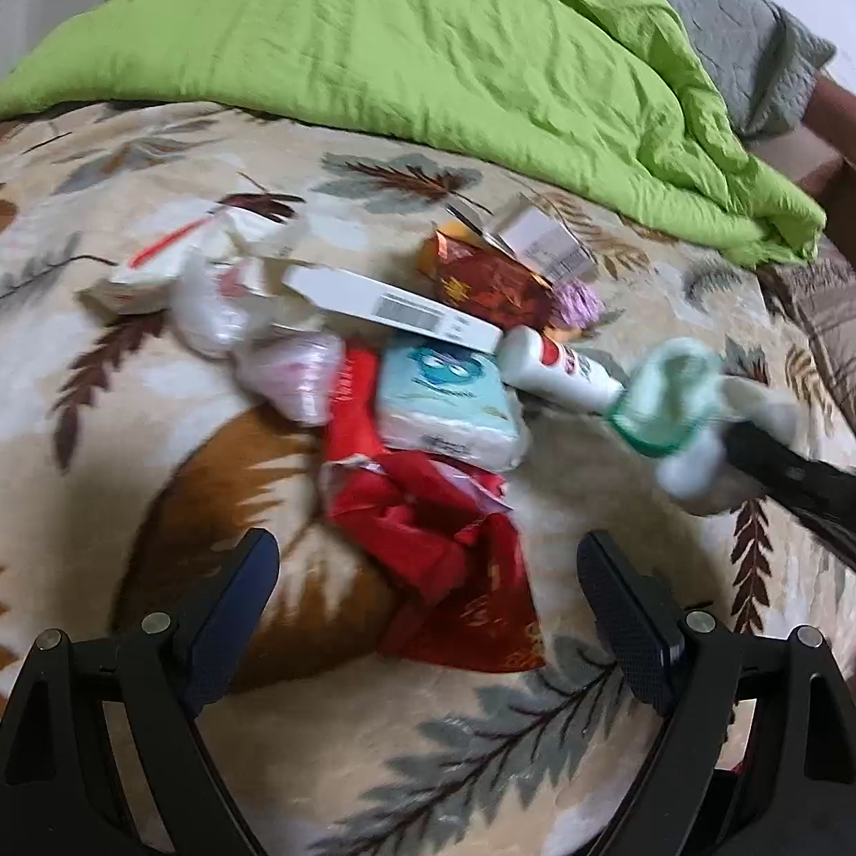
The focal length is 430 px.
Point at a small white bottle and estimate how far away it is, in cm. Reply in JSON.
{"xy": [536, 365], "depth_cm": 19.8}
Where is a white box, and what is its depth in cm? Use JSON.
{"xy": [348, 293], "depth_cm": 13.4}
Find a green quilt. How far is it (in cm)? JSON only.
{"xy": [559, 71], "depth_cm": 40.2}
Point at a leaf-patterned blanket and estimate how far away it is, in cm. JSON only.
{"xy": [68, 468], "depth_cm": 12.5}
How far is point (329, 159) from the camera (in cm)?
32.1
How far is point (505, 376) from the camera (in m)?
0.204
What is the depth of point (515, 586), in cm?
12.0
